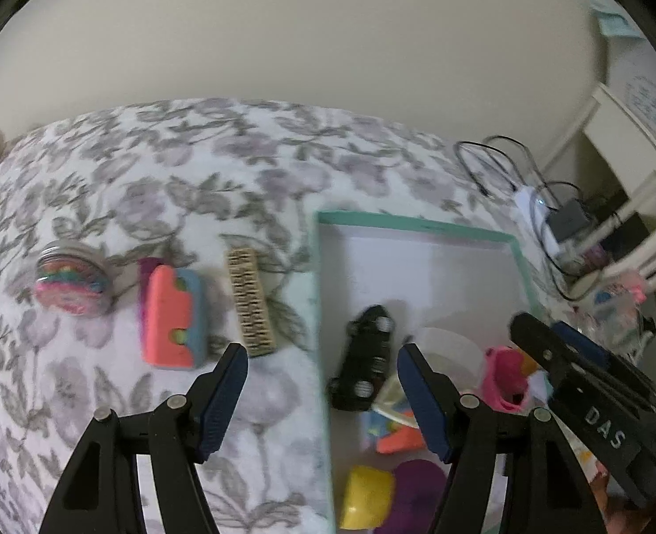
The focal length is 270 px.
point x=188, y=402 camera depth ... 69mm
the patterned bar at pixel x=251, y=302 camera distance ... 182mm
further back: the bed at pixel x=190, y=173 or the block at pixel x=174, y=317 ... the bed
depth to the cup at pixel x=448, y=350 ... 156mm
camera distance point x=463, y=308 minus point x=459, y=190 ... -84mm
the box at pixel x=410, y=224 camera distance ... 235mm
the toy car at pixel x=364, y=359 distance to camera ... 164mm
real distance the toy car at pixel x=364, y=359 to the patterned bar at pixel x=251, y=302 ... 85mm
